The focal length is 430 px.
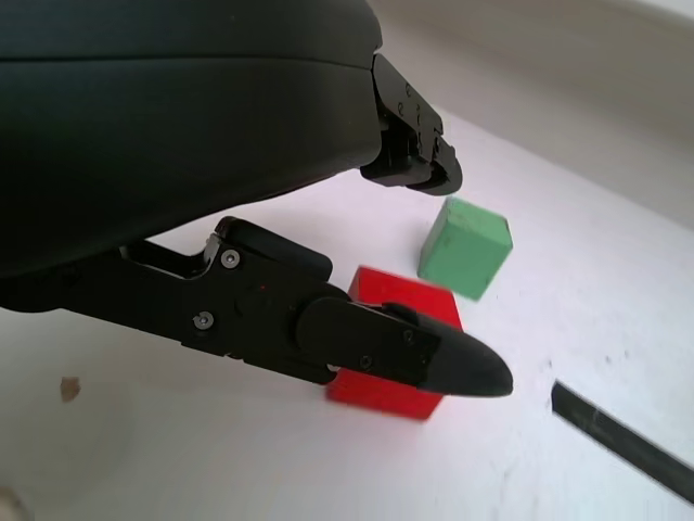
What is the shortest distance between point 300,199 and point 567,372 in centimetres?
21.1

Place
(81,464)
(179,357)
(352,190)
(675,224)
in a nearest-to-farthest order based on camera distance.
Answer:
(81,464) < (179,357) < (352,190) < (675,224)

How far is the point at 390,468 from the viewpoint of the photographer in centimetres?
17.6

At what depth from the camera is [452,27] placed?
552mm

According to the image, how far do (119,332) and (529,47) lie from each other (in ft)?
1.811

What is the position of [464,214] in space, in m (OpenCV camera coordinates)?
(0.074, -0.027, 0.268)

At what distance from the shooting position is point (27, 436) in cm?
14.6

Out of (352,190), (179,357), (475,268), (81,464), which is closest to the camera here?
(81,464)

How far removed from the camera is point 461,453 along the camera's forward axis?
0.629ft

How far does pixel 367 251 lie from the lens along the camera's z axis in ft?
0.961

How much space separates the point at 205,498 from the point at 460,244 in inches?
7.43

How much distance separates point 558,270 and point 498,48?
0.343 meters

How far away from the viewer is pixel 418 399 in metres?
0.186

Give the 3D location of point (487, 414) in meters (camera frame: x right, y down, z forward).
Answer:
(0.071, 0.080, 0.214)

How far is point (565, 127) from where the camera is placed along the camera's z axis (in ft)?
1.771

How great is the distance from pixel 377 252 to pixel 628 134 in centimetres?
41.4

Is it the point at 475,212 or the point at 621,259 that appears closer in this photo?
the point at 475,212

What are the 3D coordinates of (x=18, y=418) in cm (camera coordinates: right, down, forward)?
(-11.6, 5.7, 14.9)

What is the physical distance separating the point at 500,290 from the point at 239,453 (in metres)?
0.206

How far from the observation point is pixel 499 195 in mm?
414

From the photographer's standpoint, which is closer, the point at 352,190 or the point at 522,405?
the point at 522,405

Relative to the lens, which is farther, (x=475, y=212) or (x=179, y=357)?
(x=475, y=212)

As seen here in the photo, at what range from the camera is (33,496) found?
134 millimetres
